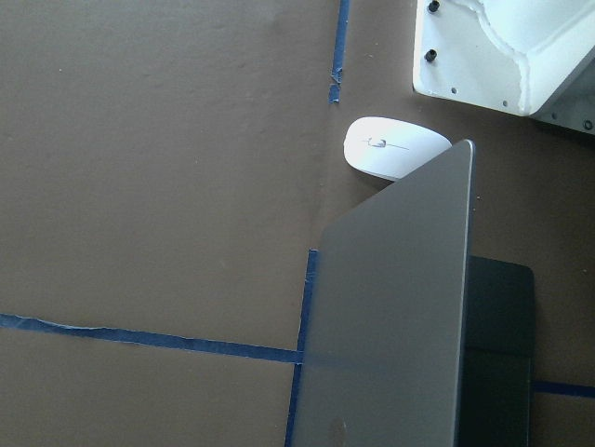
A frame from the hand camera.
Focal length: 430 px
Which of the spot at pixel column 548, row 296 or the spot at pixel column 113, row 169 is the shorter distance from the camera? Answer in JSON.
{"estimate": "spot at pixel column 113, row 169"}

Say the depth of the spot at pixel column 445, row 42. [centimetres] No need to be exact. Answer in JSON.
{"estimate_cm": 44}

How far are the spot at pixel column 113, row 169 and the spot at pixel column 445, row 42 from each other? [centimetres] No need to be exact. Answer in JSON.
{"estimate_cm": 35}

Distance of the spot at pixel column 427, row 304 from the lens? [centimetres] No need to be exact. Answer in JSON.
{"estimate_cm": 19}

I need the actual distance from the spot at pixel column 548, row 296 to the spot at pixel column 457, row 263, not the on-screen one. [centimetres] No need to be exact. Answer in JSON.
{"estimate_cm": 30}

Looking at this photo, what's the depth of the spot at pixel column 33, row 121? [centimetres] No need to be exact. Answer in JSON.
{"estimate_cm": 35}

